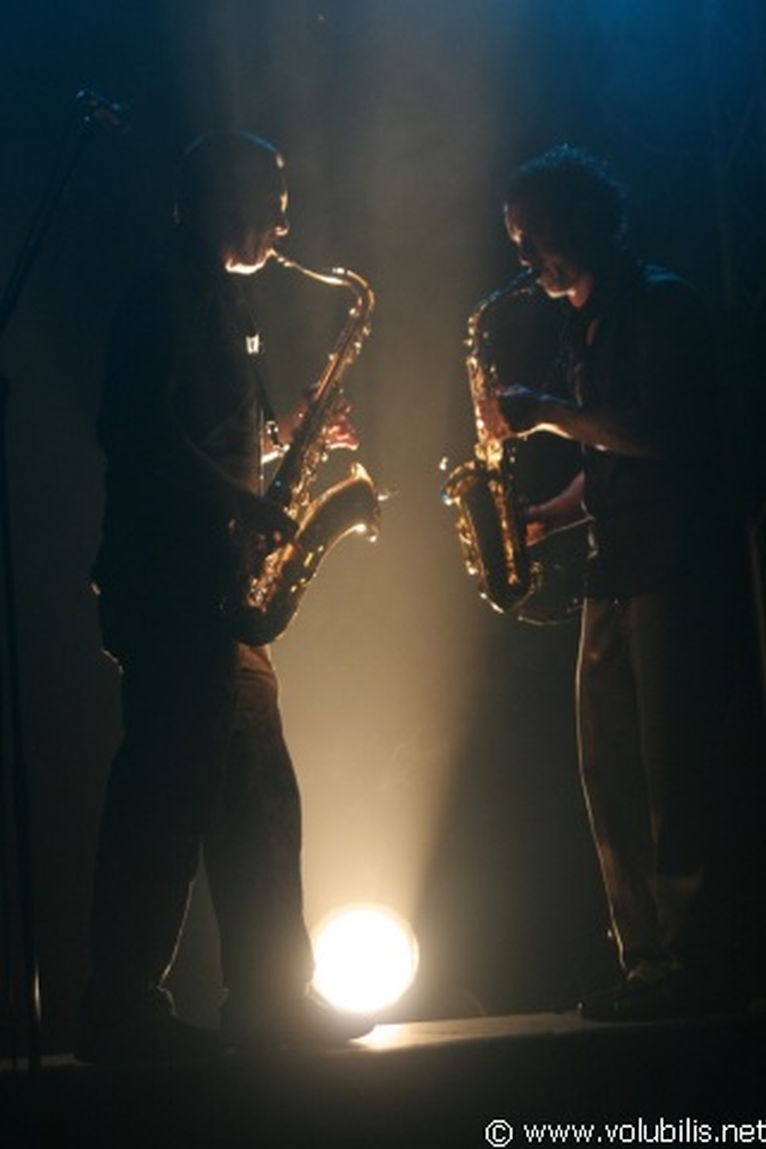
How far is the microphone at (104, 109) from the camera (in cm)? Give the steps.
Opposite edges: (75, 102), (125, 119)
True size across the view ≈ 13.3 cm
Size in the image = √((125 - 75)² + (119 - 102)²) = 53 px
Focal length ≈ 1490 px
Distance from the camera = focal length × true size / size in the image = 1490 × 13.3 / 53 = 373.9 cm
